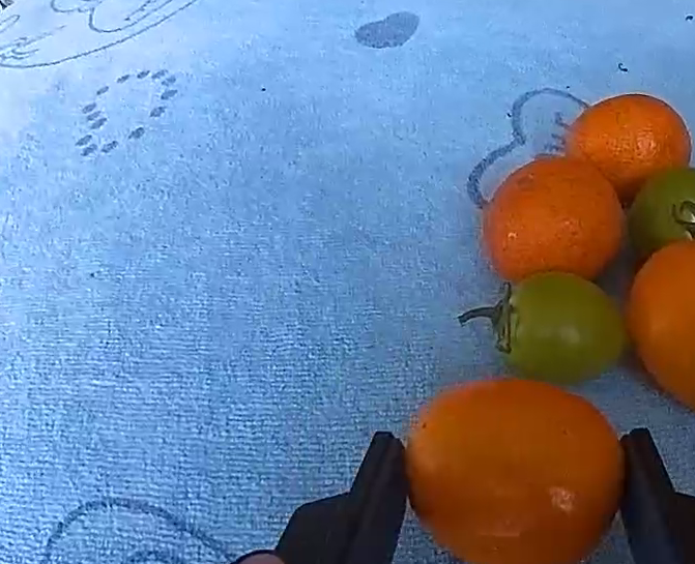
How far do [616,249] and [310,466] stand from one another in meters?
0.095

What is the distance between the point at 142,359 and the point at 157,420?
2.2 cm

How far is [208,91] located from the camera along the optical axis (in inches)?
10.81

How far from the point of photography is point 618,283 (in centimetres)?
16.6

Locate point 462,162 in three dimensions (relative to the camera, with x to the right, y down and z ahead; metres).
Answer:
(0.040, -0.042, 0.219)

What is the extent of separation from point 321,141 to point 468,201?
6.5cm

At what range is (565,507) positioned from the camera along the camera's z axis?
0.321 feet

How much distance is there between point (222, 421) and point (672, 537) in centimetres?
11.3

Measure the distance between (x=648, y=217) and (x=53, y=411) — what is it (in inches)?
6.82

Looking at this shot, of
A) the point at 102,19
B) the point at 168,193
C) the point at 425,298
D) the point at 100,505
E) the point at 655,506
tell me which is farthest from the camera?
the point at 102,19

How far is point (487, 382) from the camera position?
118mm

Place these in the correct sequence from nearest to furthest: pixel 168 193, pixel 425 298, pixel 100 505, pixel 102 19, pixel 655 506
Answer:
pixel 655 506
pixel 100 505
pixel 425 298
pixel 168 193
pixel 102 19

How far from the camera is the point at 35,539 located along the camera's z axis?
5.52 inches

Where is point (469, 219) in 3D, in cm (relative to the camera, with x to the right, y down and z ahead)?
(3.8, -2.0, 19.9)

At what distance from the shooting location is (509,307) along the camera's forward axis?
0.144 meters

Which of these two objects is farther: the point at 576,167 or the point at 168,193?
the point at 168,193

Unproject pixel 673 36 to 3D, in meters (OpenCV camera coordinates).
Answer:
(0.156, -0.125, 0.271)

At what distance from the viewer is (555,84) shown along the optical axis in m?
0.249

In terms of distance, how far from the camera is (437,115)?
0.793ft

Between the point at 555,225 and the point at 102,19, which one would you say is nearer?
the point at 555,225

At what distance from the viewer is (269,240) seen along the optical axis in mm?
203

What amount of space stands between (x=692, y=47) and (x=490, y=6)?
10.7 centimetres

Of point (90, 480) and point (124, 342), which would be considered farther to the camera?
point (124, 342)
